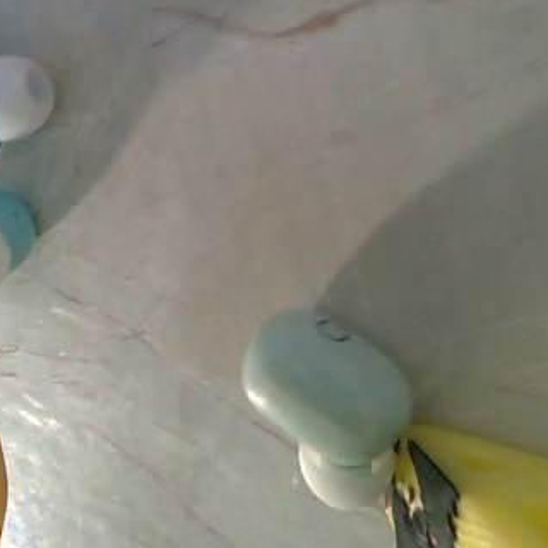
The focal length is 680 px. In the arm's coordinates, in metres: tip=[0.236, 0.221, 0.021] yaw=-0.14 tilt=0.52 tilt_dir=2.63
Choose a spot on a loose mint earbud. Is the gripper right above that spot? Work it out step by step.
Loose mint earbud: at (326, 389)
Where the gripper would land: (235, 414)
Offset right in the picture ~ 0.016 m
Offset up in the picture ~ 0.013 m
Picture right, in the arm's axes = (cos(yaw), sin(yaw)) = (cos(-0.14), sin(-0.14)) = (0.990, -0.140)
Picture up, in the arm's axes = (-sin(yaw), cos(yaw)) = (0.140, 0.990)
Move = offset right * picture right + offset up * picture up = 0.016 * (0.990, -0.140) + 0.013 * (0.140, 0.990) = (0.018, 0.011) m
Goal = tip + move = (0.236, 0.221) + (0.018, 0.011) = (0.254, 0.232) m
Distance to move = sqrt(0.018**2 + 0.011**2) = 0.021 m
Lined up (within 0.02 m)? 0.021 >= 0.02, so no
